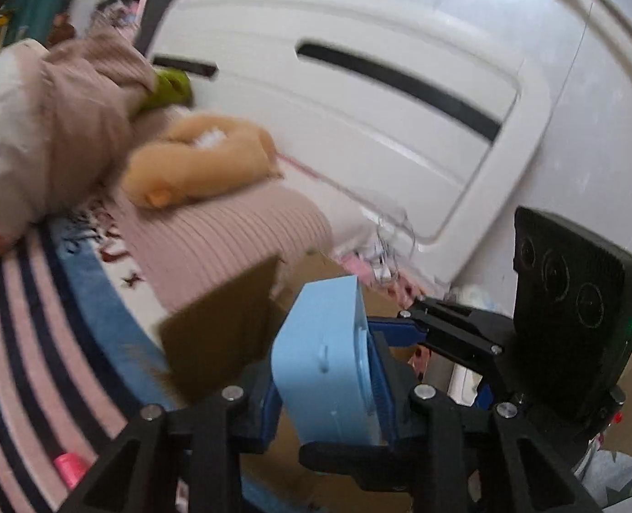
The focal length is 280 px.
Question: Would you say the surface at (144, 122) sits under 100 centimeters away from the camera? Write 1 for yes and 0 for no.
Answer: 1

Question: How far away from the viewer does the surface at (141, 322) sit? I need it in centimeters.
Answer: The surface at (141, 322) sits about 32.7 centimeters away.

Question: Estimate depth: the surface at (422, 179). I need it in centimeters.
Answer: That's 54.7 centimeters.

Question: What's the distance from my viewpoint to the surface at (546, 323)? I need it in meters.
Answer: Around 0.095 meters.

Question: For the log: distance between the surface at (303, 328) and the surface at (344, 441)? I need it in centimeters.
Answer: Straight line: 5.1 centimeters.

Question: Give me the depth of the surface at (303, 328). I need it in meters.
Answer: Maybe 0.102 meters.

